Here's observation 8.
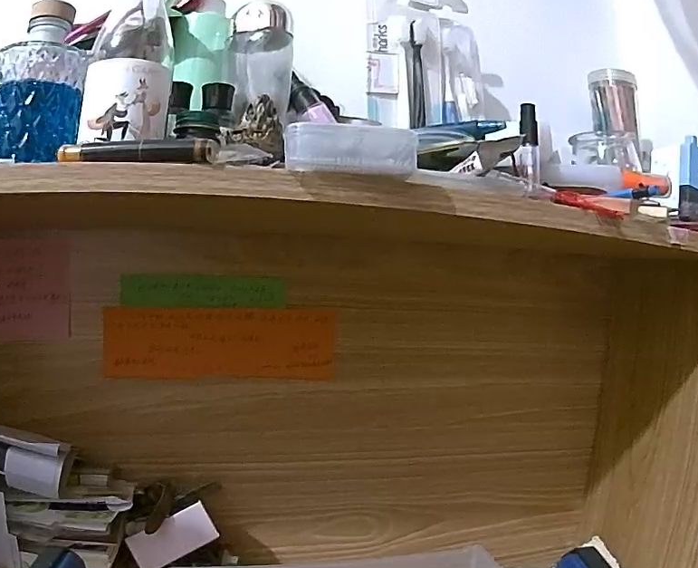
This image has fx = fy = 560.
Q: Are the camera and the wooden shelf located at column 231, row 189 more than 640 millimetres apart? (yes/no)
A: no
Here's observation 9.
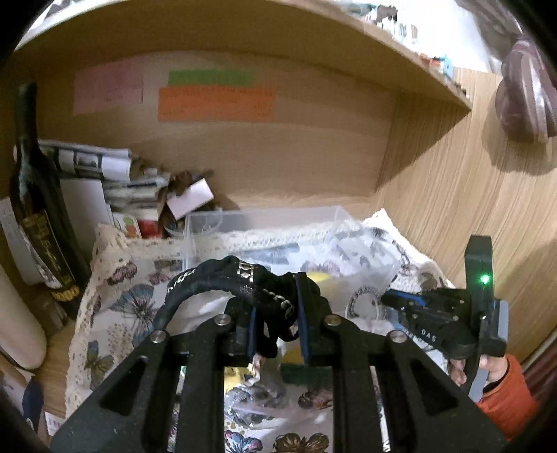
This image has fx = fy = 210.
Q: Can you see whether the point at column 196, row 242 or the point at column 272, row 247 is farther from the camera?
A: point at column 272, row 247
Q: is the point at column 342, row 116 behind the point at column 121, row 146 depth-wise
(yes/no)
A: yes
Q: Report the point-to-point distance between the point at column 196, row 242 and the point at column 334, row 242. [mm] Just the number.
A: 241
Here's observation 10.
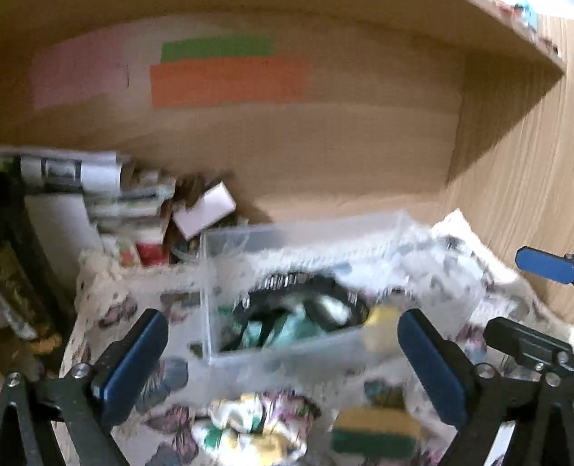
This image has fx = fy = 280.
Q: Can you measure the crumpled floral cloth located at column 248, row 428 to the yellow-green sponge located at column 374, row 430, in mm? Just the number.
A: 90
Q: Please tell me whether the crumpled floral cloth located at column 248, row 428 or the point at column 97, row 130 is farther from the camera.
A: point at column 97, row 130
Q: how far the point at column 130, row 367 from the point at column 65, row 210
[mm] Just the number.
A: 222
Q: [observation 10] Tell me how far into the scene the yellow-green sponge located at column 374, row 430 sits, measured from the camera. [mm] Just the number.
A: 150
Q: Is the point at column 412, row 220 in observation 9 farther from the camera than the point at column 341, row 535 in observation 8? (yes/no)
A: no
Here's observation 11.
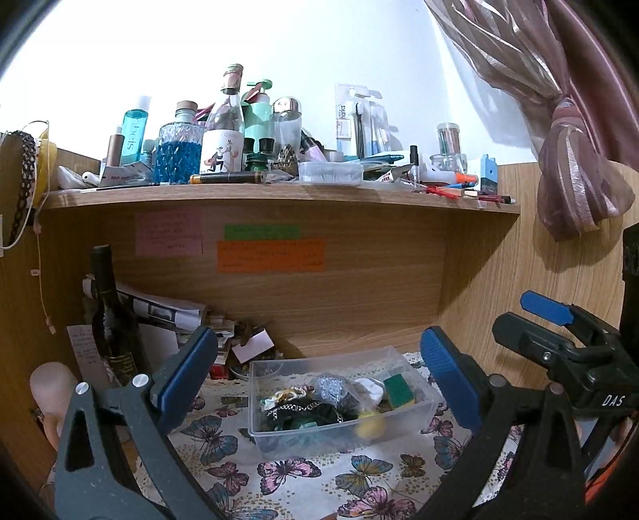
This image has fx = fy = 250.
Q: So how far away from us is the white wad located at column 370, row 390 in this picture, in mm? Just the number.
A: 336
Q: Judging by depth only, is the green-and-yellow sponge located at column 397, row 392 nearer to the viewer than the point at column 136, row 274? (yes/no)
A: yes
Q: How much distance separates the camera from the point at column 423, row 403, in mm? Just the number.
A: 270
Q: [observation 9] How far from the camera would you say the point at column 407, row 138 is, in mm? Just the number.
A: 416
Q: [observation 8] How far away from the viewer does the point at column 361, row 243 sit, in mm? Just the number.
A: 512
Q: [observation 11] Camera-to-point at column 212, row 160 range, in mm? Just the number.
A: 238
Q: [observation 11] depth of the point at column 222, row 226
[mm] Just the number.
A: 429
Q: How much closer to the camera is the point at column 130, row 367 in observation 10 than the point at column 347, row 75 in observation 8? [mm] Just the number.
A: 451
